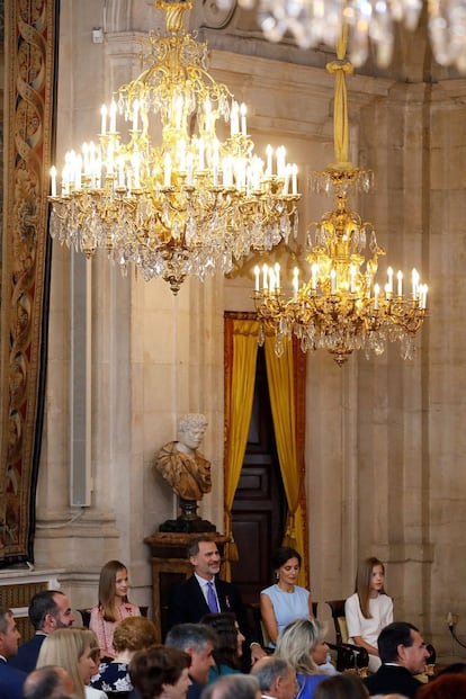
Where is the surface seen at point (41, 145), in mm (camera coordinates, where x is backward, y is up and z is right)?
(-13723, 1474, -1389)

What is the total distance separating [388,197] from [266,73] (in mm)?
1922

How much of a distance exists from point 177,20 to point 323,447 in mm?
5856

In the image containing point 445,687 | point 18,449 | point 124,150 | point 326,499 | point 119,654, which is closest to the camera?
point 445,687

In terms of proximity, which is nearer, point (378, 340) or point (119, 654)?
point (119, 654)

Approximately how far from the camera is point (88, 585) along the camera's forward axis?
13847 millimetres

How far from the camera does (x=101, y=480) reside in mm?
14013

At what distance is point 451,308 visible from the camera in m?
16.7

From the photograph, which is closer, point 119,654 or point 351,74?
point 119,654

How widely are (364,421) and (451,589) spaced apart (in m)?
1.65

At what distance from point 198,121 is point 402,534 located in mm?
6477

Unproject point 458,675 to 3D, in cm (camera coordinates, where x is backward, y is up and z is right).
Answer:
(-551, -95, 66)

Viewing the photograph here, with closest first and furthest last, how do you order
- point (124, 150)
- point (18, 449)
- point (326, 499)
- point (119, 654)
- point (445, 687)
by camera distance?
point (445, 687)
point (119, 654)
point (124, 150)
point (18, 449)
point (326, 499)

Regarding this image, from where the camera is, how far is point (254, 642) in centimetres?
1132

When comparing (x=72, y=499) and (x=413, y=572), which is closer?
(x=72, y=499)

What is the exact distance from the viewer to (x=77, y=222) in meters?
11.1

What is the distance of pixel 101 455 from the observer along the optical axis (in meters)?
14.0

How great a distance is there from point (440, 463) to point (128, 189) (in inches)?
259

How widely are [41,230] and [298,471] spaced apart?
139 inches

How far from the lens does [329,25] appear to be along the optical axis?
3.83m

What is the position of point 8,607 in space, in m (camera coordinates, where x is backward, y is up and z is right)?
(-13.42, -1.82, -1.59)

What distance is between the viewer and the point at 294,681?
23.1ft

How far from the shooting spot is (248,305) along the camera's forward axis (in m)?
15.8
